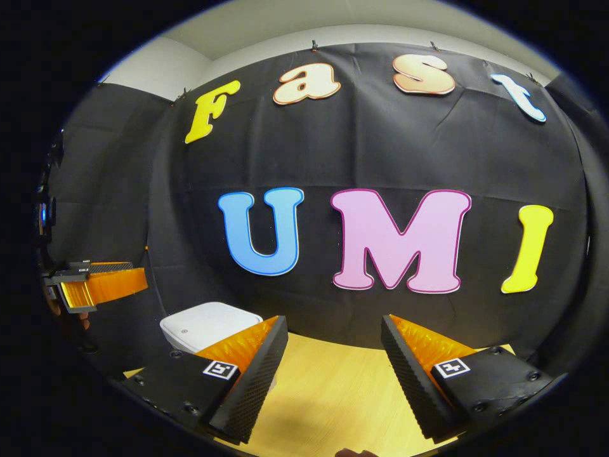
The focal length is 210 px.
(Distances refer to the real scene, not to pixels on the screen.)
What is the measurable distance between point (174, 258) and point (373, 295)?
2.753 feet

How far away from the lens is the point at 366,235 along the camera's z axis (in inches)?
19.41

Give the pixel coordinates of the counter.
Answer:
(332,394)

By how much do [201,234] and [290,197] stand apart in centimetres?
46.2

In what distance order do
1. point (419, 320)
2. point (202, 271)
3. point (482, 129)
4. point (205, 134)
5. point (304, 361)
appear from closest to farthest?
1. point (482, 129)
2. point (419, 320)
3. point (304, 361)
4. point (205, 134)
5. point (202, 271)

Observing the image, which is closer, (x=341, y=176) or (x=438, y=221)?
(x=438, y=221)

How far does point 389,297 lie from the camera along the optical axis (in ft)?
1.613

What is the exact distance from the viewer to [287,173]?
585 mm

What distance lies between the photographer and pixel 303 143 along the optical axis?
1.839 feet

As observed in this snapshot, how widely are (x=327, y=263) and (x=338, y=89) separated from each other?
0.620 metres

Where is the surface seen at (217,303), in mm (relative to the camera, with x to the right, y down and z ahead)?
(-244, 227, 482)

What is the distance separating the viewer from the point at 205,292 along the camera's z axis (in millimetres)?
833

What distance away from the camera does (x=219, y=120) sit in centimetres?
69.1

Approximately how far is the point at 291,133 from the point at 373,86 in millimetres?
316

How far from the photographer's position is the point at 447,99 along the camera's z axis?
1.145 feet

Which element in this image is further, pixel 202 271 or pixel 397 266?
pixel 202 271

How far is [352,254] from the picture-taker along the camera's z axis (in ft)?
1.696

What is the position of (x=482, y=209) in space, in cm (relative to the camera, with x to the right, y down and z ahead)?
(42.4, -5.7, 34.6)
